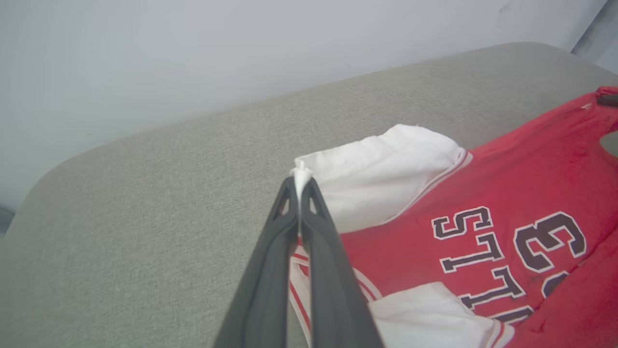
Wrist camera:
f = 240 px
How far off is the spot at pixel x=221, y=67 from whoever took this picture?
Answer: 503 mm
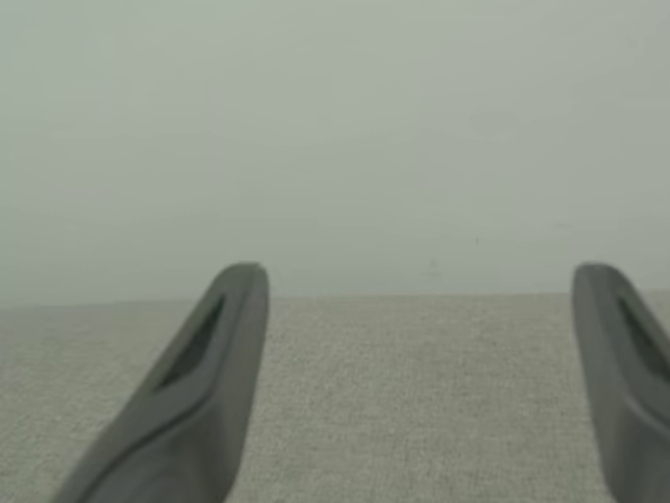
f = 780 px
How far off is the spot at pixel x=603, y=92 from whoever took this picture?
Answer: 548 mm
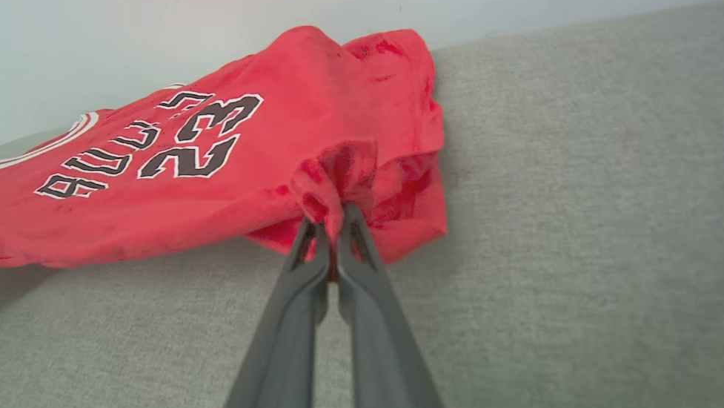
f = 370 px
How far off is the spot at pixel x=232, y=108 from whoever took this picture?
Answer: 265 mm
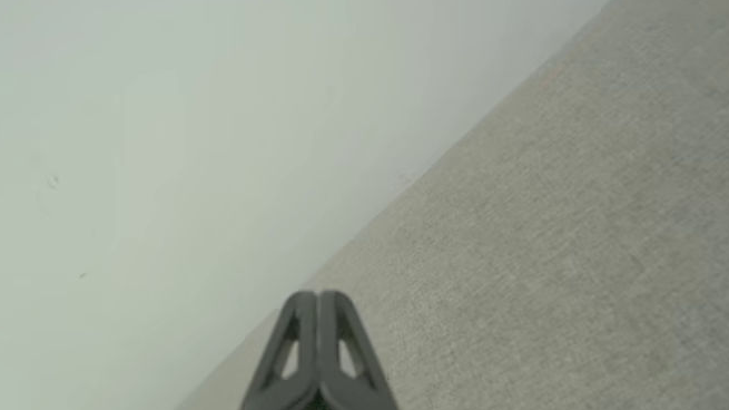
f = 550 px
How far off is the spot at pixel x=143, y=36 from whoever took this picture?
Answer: 546 mm
